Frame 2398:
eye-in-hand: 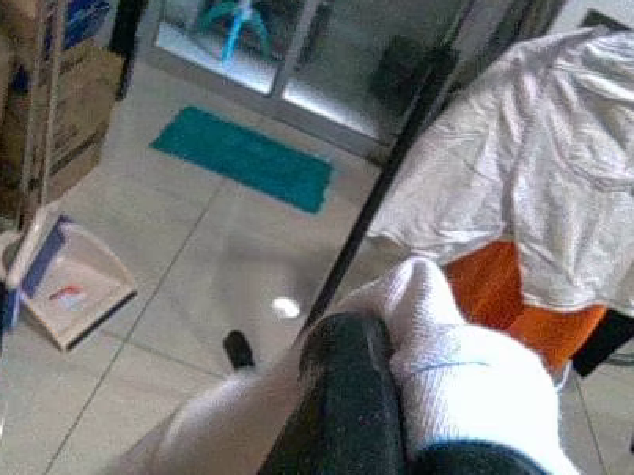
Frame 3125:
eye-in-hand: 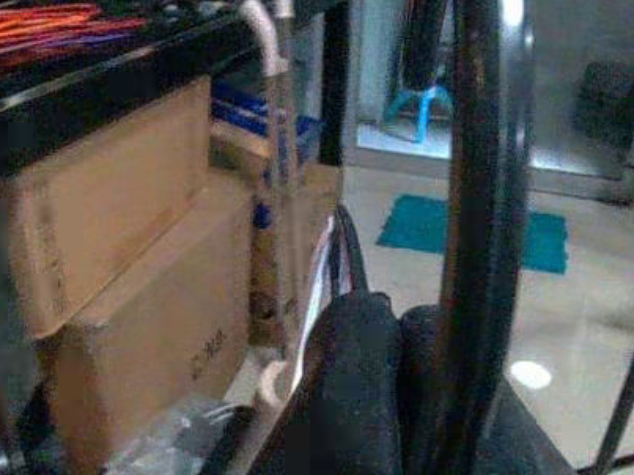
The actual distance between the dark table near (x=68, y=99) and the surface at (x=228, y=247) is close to 433 mm.
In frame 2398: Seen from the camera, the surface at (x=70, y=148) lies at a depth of 1420 mm.
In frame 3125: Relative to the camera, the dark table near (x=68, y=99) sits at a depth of 698 mm.
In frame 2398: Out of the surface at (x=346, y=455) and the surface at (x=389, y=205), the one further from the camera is the surface at (x=389, y=205).
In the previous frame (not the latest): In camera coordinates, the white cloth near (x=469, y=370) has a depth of 73 mm.
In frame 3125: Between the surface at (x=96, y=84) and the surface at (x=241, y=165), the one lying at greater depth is the surface at (x=241, y=165).
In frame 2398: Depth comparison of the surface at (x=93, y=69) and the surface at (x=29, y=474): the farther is the surface at (x=93, y=69).
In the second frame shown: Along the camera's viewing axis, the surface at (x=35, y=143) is 663 mm out.
